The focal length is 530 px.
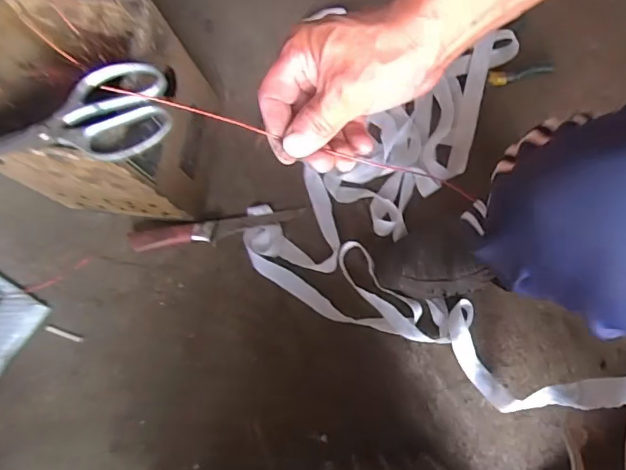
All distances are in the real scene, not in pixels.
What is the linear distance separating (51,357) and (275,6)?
1.977ft

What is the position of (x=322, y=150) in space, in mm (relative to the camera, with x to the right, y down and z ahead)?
(7, -56, 348)

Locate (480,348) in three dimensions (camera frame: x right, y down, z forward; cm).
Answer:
(22.2, 15.1, 68.2)

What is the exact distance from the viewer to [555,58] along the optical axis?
29.36 inches

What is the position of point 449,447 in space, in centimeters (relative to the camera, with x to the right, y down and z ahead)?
(17.2, 26.6, 64.9)

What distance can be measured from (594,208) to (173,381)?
618 mm

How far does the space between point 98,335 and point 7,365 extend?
0.12 meters

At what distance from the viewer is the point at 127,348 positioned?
743 mm

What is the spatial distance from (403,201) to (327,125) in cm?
41.5

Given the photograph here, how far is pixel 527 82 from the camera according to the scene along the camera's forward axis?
0.75 m

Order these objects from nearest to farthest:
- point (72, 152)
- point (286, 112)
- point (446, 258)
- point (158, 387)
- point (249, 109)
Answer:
point (286, 112)
point (72, 152)
point (446, 258)
point (158, 387)
point (249, 109)

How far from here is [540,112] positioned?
2.442 feet

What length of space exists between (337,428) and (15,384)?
0.43m

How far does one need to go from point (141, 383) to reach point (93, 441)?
0.09 m

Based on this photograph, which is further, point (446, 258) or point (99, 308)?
point (99, 308)

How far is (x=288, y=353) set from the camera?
70.7 centimetres

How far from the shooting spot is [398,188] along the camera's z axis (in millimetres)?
730

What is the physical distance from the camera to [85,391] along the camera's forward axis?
73.6 cm

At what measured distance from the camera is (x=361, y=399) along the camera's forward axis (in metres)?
0.68

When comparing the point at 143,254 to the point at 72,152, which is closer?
the point at 72,152

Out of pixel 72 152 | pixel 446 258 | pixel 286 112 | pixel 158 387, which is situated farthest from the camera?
pixel 158 387

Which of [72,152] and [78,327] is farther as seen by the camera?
[78,327]

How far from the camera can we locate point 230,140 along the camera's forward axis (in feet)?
2.52
